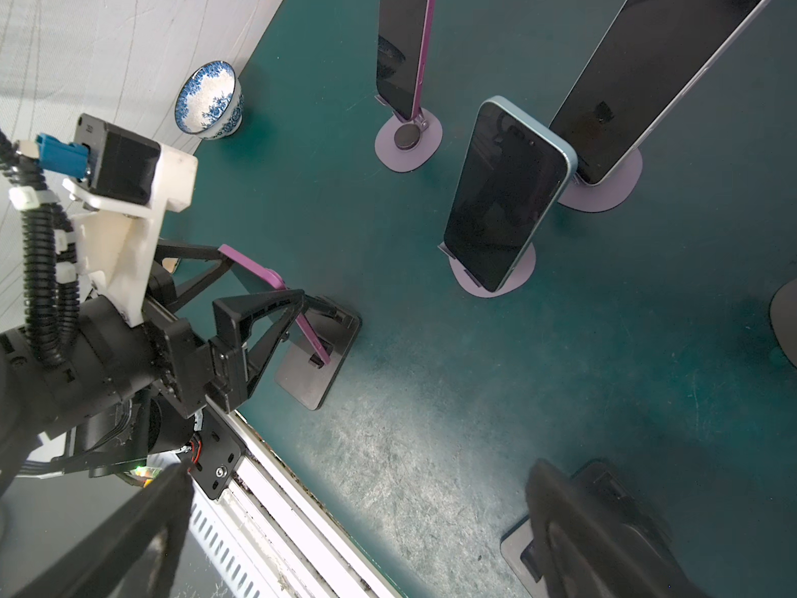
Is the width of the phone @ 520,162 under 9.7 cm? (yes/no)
yes

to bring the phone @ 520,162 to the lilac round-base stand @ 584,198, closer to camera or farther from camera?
farther

